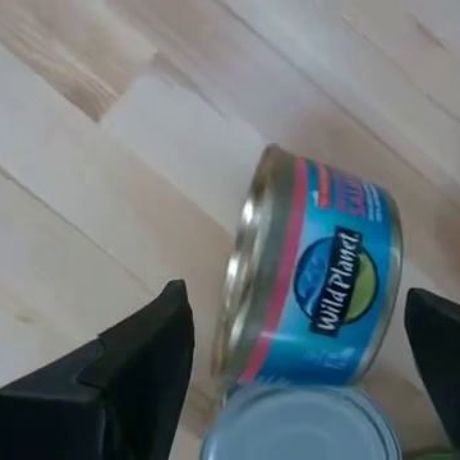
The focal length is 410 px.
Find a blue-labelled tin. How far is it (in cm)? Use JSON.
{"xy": [280, 422], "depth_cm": 17.1}
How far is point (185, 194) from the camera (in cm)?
19.2
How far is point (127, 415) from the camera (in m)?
0.065
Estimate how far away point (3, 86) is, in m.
0.186
